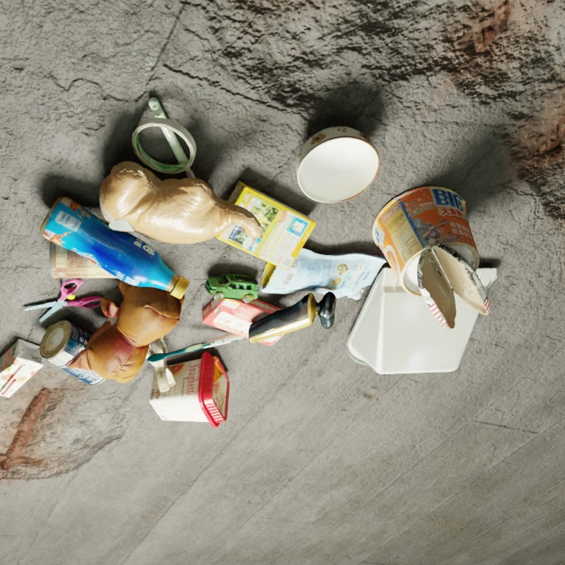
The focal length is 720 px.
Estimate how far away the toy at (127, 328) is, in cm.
116.9
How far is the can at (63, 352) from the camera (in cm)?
122.4
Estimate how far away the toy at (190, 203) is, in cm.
99.2
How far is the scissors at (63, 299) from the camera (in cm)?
117.8
